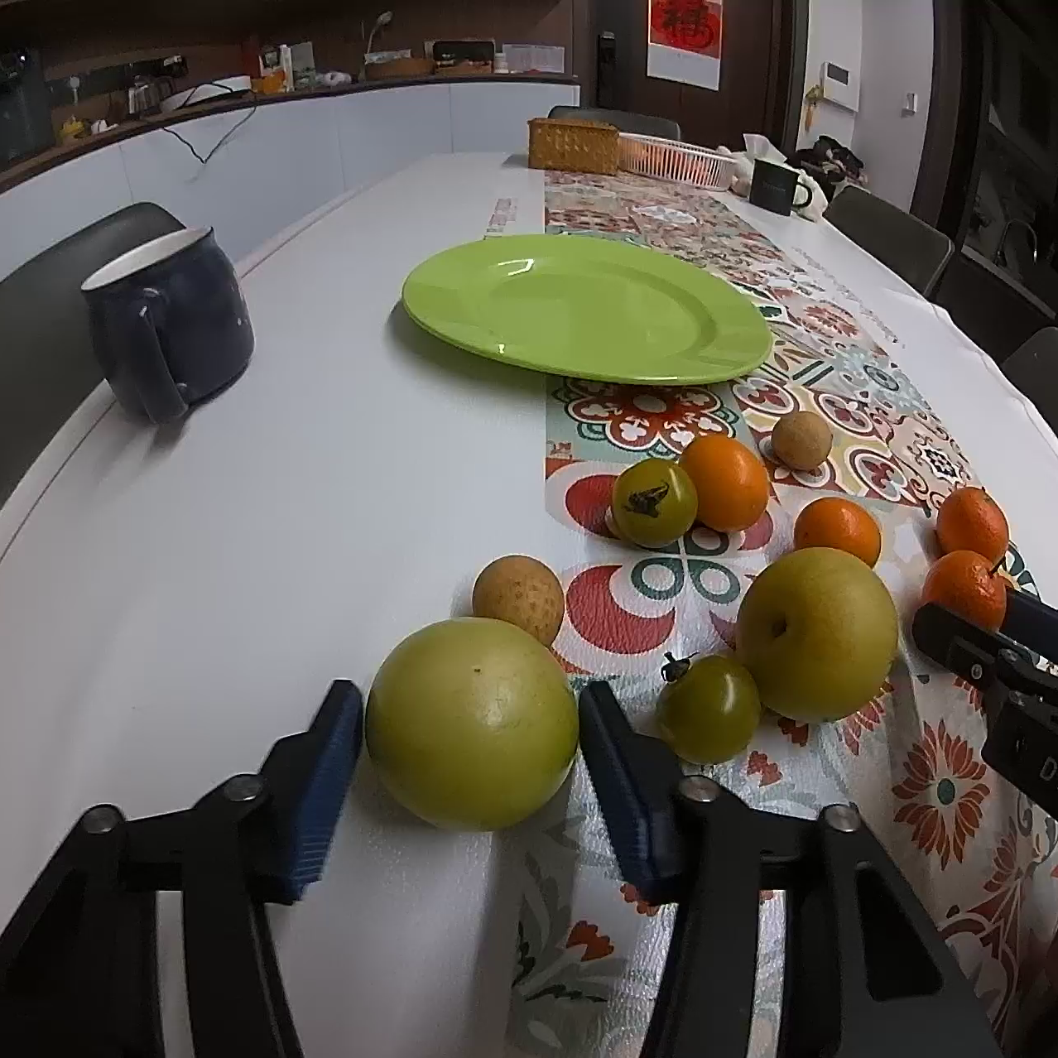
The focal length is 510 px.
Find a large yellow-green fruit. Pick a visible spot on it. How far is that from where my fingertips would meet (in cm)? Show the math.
Where the fingertips would meet: pixel (468, 695), depth ≈ 13.1 cm
Large yellow-green fruit: pixel (472, 725), depth ≈ 9.2 cm
Forward = object depth − fingertip depth = 9.2 − 13.1 = -3.9 cm
Right of the fingertips ≈ 0.1 cm
Down from the fingertips ≈ -0.5 cm
Distance = √(forward² + right² + down²) = √((-3.9)² + 0.1² + (-0.5)²) = 3.9 cm
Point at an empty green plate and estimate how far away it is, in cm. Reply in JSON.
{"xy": [588, 311], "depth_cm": 27.3}
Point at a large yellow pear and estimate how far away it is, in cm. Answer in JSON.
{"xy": [815, 634], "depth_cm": 10.2}
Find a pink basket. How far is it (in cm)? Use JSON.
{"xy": [675, 158], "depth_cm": 64.7}
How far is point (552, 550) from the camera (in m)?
0.171
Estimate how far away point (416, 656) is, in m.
0.101
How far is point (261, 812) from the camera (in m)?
0.071
